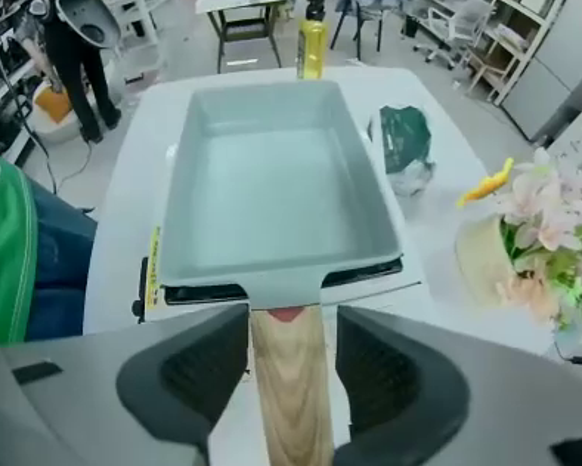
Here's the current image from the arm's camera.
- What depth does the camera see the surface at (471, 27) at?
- 144 cm
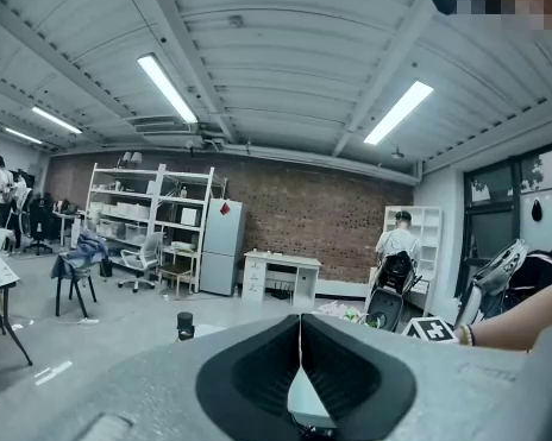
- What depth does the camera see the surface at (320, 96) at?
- 203 cm
